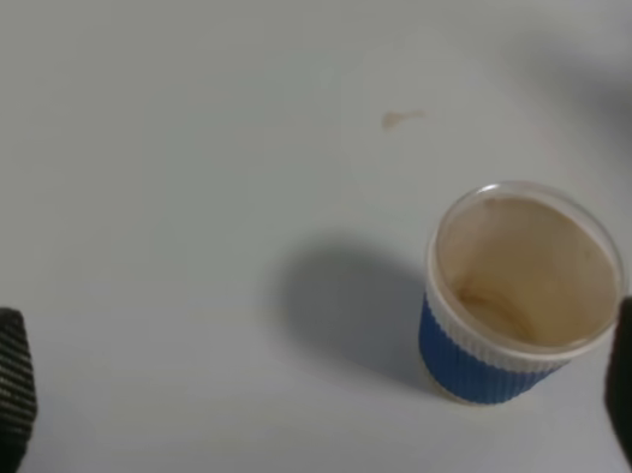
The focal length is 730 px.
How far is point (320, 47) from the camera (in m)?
0.46
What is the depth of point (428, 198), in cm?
39.2
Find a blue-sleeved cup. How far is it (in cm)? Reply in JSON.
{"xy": [526, 283], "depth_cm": 32.0}
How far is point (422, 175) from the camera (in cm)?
40.1
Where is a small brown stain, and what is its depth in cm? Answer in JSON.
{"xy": [391, 119], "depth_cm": 42.4}
